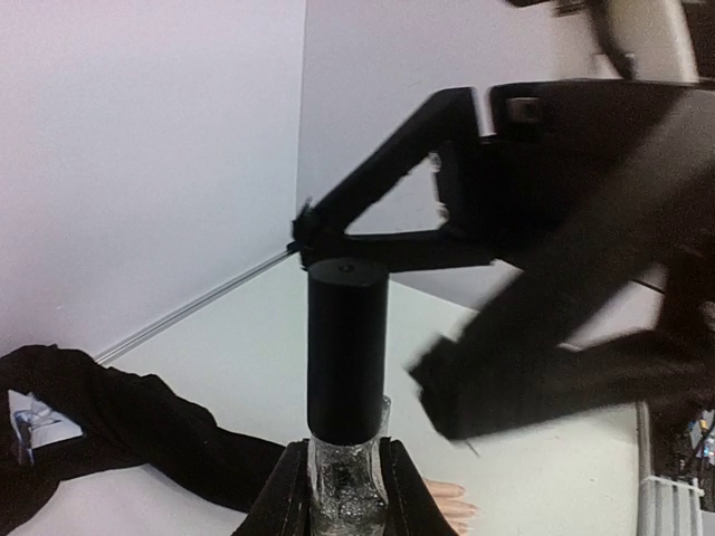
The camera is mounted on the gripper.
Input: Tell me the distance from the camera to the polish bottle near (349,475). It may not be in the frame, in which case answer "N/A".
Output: About 3 inches
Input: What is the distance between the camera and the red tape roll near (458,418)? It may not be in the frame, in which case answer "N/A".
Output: N/A
